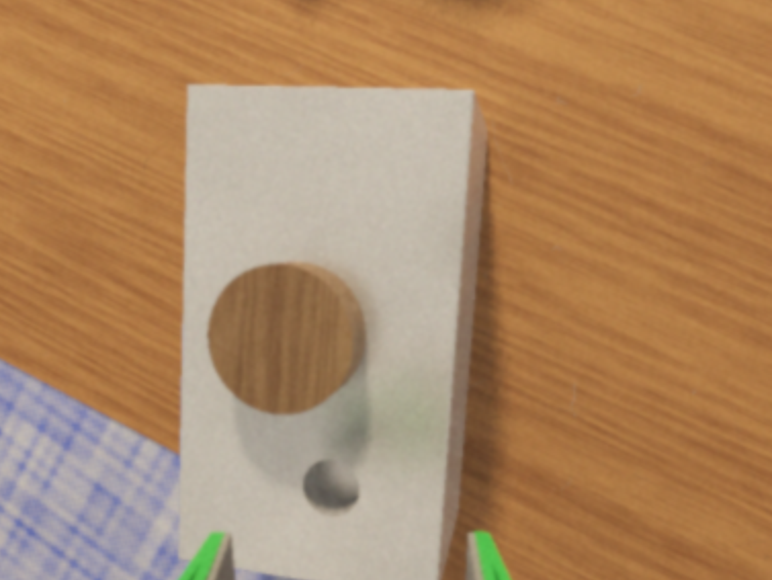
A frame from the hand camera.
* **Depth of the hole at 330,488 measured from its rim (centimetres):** 1.1
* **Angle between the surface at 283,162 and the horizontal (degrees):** 0
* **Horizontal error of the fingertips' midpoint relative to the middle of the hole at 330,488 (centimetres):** 1.4
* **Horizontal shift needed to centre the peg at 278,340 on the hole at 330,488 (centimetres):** 3.9
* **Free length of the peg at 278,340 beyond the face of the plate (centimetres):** 1.3
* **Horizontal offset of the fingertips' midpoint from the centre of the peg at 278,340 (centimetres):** 4.5
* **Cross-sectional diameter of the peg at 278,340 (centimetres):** 3.4
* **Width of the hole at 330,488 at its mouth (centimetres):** 1.5
